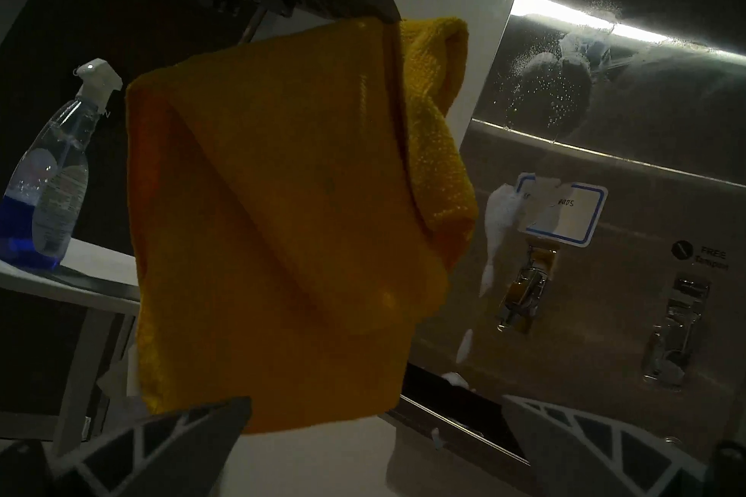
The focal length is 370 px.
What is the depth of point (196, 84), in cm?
14.6
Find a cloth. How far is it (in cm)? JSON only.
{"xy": [304, 200], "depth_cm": 16.9}
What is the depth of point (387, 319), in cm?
18.0
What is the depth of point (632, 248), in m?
0.28
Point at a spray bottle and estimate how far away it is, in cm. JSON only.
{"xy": [39, 208], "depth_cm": 36.9}
